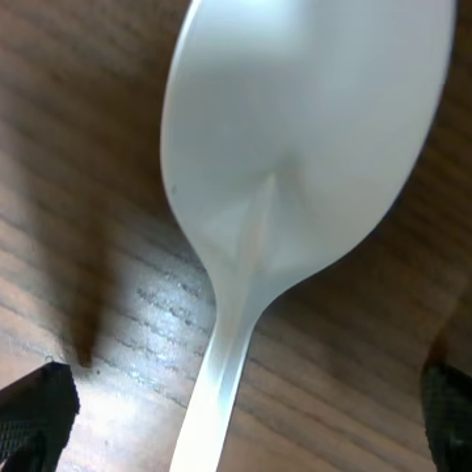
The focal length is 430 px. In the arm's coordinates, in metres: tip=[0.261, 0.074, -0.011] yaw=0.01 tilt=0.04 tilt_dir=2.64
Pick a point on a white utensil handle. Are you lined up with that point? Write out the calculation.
White utensil handle: at (201, 441)
Spot straight below the gripper: (239, 375)
Gap right in the image ≈ -0.009 m
Gap up in the image ≈ -0.023 m
Image right, in the arm's axes = (cos(yaw), sin(yaw)) = (cos(0.01), sin(0.01)) = (1.000, 0.010)
Image up, in the arm's axes = (-sin(yaw), cos(yaw)) = (-0.010, 1.000)
Move = gap right * image right + gap up * image up = -0.009 * (1.000, 0.010) + (-0.023) * (-0.010, 1.000) = (-0.009, -0.023) m
New position = tip + move = (0.261, 0.074) + (-0.009, -0.023) = (0.252, 0.051) m
Distance to move = sqrt((-0.009)^2 + (-0.023)^2) = 0.025 m
Lined up (within 0.02 m)? 0.025 >= 0.02, so no
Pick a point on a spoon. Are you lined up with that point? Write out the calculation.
Spoon: at (306, 83)
Spot straight below the gripper: (239, 375)
Gap right in the image ≈ 0.011 m
Gap up in the image ≈ 0.065 m
Image right, in the arm's axes = (cos(yaw), sin(yaw)) = (cos(0.01), sin(0.01)) = (1.000, 0.010)
Image up, in the arm's axes = (-sin(yaw), cos(yaw)) = (-0.010, 1.000)
Move = gap right * image right + gap up * image up = 0.011 * (1.000, 0.010) + 0.065 * (-0.010, 1.000) = (0.010, 0.065) m
New position = tip + move = (0.261, 0.074) + (0.010, 0.065) = (0.271, 0.139) m
Distance to move = sqrt(0.010^2 + 0.065^2) = 0.066 m
Lined up (within 0.02 m)? 0.066 >= 0.02, so no
